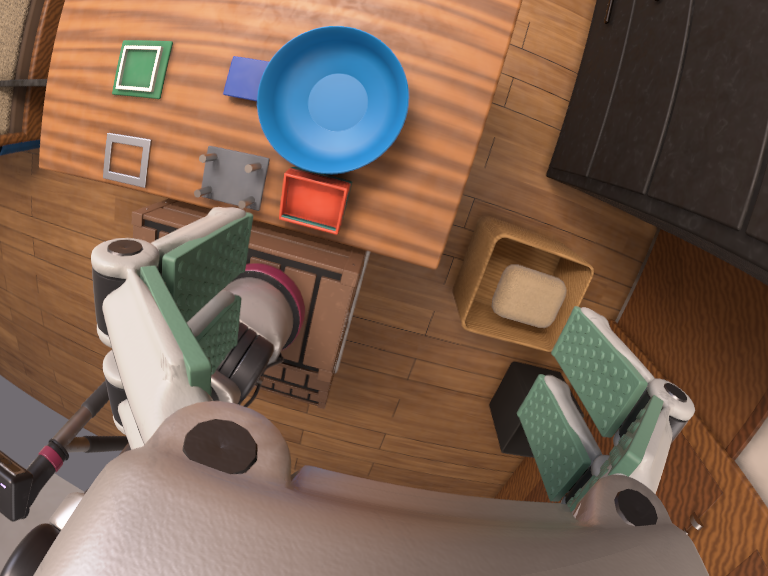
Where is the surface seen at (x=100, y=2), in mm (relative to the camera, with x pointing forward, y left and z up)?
(540, 674, 679)

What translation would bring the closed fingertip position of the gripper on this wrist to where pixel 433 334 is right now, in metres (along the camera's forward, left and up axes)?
(1.580, -0.218, -0.198)

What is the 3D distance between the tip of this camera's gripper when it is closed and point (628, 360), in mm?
74

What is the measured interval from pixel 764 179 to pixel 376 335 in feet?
5.073

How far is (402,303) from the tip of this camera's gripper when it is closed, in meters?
1.530

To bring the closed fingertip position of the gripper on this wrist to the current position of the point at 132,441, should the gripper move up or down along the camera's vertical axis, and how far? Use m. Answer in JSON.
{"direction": "down", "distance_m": 0.021}

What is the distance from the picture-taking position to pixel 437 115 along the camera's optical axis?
25.53 inches

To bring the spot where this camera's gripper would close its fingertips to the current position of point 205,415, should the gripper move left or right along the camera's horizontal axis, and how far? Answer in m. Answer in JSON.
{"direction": "left", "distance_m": 0.027}

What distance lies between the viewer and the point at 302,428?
6.499 ft

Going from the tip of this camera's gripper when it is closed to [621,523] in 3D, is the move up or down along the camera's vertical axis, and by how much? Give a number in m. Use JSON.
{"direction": "down", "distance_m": 0.018}

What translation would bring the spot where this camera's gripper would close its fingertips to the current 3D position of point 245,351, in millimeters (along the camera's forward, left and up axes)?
(389, 205, -78)

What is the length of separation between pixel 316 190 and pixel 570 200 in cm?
119.1

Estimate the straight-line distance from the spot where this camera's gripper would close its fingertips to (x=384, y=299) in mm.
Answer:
1525

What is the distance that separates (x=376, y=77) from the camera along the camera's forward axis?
0.609 metres

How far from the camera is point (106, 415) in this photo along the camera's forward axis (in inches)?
83.49

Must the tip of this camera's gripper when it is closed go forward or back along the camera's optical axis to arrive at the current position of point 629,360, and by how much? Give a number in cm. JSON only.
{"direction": "back", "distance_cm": 3.7}

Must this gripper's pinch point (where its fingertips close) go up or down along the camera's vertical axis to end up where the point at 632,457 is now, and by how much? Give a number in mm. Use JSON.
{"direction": "down", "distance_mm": 17}

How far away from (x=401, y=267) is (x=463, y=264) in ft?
0.850

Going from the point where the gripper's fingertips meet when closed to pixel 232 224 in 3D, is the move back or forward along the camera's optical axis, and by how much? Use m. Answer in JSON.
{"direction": "back", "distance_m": 0.027}

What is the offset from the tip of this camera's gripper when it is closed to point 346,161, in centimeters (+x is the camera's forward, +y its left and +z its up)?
(51.9, 7.2, 23.7)
